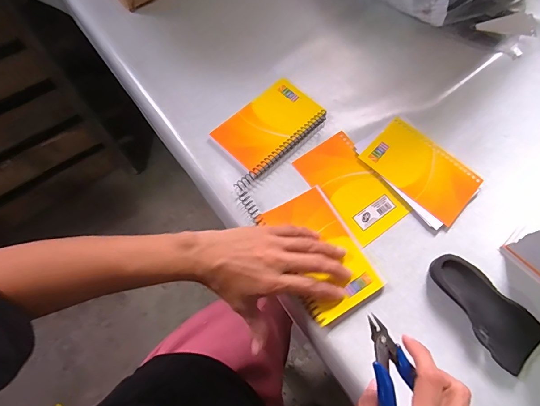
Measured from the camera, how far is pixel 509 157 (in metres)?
0.421

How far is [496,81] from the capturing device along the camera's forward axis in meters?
0.468

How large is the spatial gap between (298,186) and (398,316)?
0.172 meters

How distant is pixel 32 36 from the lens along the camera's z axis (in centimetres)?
91.8

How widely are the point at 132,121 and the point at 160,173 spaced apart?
203 millimetres

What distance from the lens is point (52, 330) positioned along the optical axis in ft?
3.543

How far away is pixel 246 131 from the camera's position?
16.76 inches

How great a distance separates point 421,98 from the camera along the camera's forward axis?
1.497ft

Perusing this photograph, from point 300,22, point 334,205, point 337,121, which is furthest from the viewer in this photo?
point 300,22

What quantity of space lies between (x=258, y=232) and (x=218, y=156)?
123 millimetres

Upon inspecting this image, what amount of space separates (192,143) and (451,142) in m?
0.327

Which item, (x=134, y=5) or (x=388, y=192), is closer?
(x=388, y=192)

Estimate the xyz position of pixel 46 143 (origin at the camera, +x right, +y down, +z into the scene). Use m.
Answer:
(-0.682, -0.185, 1.088)

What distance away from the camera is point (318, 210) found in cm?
38.5

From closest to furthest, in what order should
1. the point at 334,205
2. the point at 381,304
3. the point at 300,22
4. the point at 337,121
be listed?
the point at 381,304 → the point at 334,205 → the point at 337,121 → the point at 300,22

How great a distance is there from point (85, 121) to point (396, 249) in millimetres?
1098

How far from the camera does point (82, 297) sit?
32.5cm

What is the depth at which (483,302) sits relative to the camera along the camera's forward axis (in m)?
0.338

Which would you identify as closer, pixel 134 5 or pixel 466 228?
pixel 466 228

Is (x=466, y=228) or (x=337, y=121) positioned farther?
(x=337, y=121)

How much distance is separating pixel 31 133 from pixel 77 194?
0.257m

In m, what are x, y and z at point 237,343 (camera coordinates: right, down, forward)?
(-0.043, 0.190, 0.482)

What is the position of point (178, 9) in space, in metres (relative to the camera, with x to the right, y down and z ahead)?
(-0.135, -0.286, 0.510)
